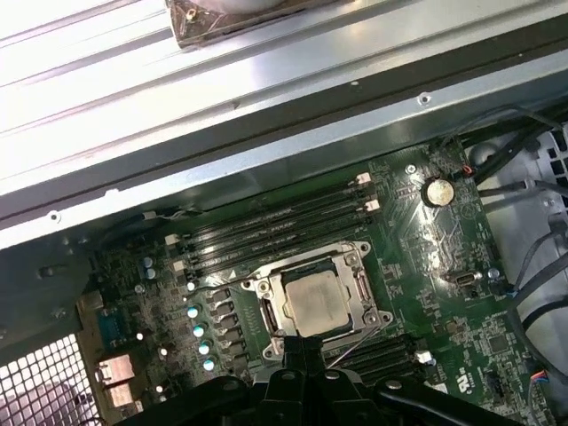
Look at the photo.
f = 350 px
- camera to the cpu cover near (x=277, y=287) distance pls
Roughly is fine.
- approx. 26 cm
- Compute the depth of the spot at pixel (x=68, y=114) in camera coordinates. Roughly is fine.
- approx. 30 cm
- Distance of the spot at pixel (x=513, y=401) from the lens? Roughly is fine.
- approx. 26 cm
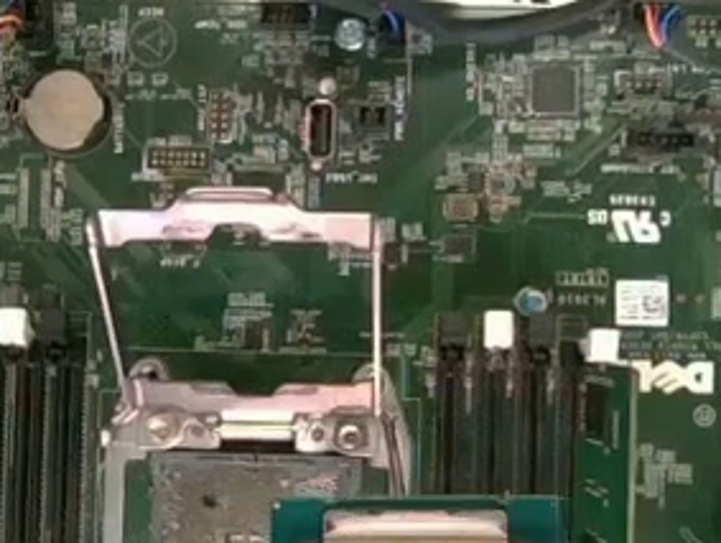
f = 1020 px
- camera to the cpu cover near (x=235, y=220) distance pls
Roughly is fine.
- approx. 25 cm
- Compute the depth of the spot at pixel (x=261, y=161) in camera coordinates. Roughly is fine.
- approx. 25 cm
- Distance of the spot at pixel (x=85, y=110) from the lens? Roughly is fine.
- approx. 25 cm
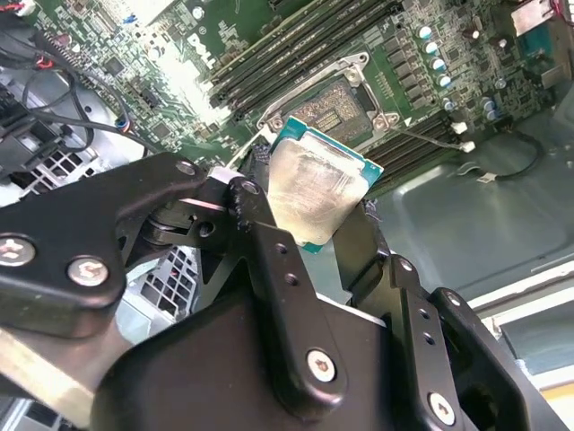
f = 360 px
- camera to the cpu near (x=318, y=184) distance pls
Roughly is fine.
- approx. 14 cm
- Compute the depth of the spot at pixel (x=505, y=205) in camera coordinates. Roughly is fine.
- approx. 25 cm
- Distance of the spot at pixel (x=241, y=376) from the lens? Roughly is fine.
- approx. 6 cm
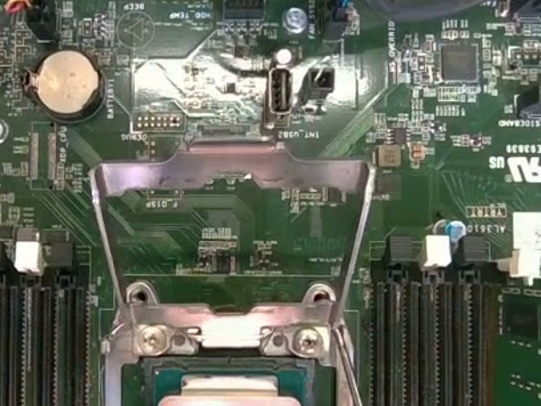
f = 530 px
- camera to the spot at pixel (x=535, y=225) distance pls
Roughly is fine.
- approx. 17 cm
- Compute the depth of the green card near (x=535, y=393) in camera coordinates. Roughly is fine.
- approx. 15 cm
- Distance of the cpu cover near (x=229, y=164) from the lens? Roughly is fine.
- approx. 17 cm
